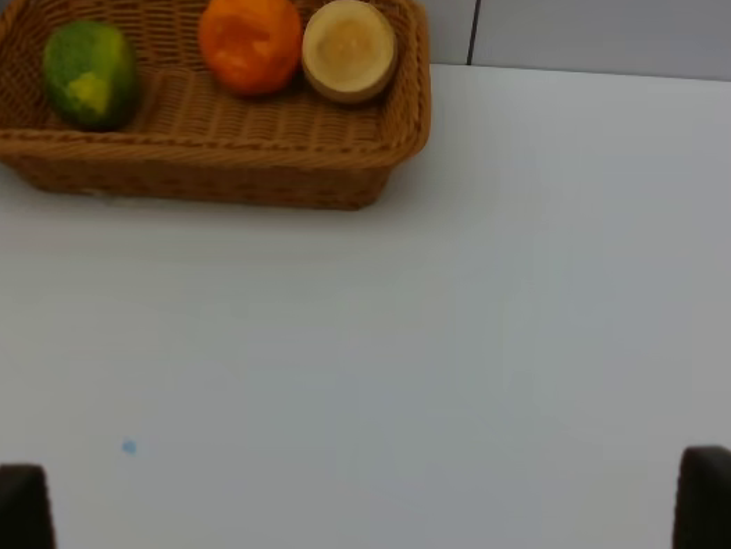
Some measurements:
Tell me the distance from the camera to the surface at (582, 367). Estimated at 460 mm.
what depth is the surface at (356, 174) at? Roughly 499 mm.
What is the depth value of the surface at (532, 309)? Somewhere near 488 mm.
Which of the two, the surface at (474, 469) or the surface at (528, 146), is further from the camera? It's the surface at (528, 146).
